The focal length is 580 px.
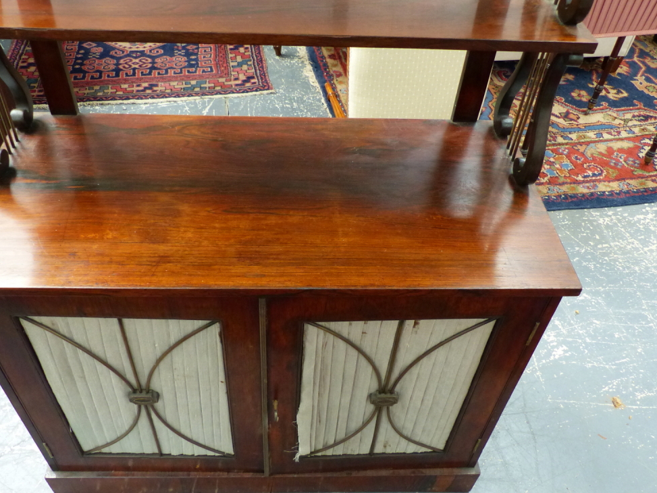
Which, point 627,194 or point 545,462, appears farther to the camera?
point 627,194

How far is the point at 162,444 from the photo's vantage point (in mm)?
1263

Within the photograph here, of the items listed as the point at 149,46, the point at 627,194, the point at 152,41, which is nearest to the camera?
the point at 152,41

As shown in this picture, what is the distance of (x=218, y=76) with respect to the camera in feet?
8.73

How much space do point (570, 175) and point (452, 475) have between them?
4.69 ft

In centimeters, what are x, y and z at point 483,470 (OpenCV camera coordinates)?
(39, 57, 148)

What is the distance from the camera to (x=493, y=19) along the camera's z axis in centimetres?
96

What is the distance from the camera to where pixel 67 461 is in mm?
1281

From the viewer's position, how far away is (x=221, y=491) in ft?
4.55

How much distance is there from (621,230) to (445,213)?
1.31m

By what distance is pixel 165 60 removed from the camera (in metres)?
2.75

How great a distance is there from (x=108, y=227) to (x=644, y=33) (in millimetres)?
2336

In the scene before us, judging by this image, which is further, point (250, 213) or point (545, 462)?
point (545, 462)

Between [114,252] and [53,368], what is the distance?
0.29 meters

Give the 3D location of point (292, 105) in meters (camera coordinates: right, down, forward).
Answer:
(-0.16, -0.61, 2.49)

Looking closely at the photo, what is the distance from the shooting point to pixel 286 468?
1.33 metres

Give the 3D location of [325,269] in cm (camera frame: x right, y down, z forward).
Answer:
(-1, 4, 96)

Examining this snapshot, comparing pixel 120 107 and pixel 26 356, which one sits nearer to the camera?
pixel 26 356

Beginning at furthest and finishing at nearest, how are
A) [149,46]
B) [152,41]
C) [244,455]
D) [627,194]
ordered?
1. [149,46]
2. [627,194]
3. [244,455]
4. [152,41]

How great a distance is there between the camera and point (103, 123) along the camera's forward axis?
4.05ft

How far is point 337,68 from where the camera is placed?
2.78 m

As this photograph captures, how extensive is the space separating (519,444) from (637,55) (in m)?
2.50

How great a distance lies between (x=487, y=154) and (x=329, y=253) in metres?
0.46
